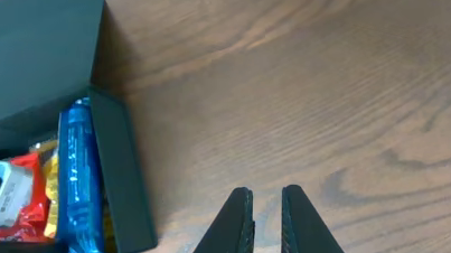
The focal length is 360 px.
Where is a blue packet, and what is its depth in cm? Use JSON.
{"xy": [80, 231], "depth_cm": 33.4}
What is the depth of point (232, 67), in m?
0.46
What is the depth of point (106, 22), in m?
0.51
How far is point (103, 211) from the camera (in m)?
0.36
